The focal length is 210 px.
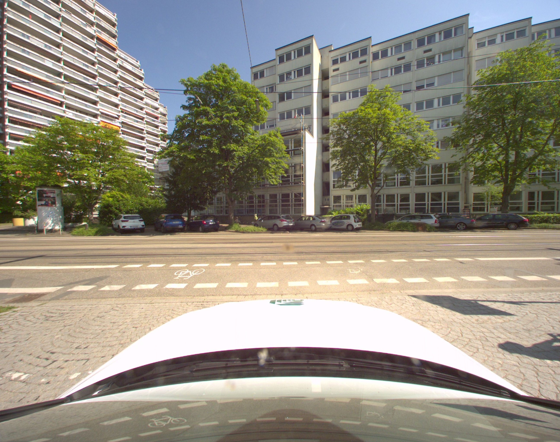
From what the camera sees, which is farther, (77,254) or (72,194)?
(72,194)

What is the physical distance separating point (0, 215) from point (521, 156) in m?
63.2

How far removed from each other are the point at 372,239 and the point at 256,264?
796 centimetres

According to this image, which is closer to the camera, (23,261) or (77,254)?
(23,261)

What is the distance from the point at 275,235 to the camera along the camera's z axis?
14.9 meters

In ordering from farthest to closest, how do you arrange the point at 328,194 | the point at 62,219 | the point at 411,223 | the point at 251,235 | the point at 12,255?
the point at 328,194 > the point at 62,219 > the point at 411,223 > the point at 251,235 > the point at 12,255

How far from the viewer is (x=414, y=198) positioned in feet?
94.5

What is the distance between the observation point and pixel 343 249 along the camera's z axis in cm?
861

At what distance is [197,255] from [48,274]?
3867 millimetres

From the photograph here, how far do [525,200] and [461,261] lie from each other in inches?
1293

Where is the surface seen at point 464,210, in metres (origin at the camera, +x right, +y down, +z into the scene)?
(22.81, -1.13, 26.45)

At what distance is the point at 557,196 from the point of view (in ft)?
88.3

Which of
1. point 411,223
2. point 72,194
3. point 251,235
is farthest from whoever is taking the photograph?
point 72,194

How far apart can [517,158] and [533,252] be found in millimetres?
17192

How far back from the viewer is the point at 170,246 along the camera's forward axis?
33.1 feet

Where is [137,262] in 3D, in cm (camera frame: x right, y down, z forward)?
(-487, 141, 695)

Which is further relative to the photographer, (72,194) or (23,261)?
(72,194)

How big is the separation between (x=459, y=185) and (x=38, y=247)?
38.6 metres

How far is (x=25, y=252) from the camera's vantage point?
8.91m

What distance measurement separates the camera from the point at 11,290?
4.72m

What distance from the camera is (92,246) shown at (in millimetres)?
10405

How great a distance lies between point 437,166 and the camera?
30.2 m

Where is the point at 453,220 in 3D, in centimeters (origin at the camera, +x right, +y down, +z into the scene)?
(1520, 7, 1880)
